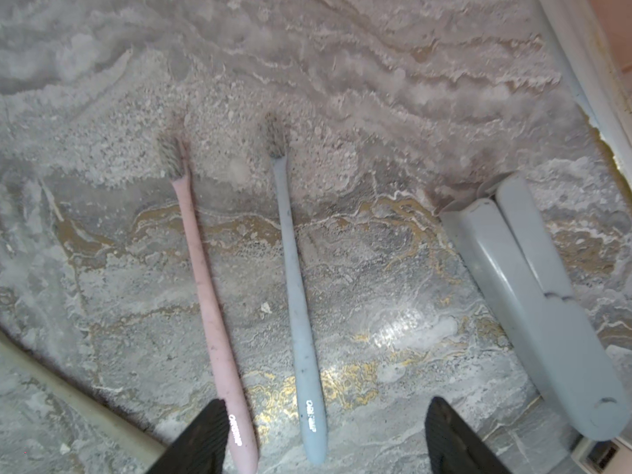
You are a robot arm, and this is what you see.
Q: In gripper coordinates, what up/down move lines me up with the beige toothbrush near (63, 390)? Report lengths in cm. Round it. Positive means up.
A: -5
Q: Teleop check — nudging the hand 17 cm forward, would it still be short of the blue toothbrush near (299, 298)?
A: no
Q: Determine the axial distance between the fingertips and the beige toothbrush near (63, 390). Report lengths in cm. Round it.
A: 5
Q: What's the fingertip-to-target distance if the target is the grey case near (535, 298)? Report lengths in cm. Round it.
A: 12
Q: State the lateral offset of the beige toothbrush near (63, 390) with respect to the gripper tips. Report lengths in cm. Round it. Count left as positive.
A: 15
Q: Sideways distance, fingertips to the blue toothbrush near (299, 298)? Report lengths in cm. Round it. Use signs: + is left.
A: 2
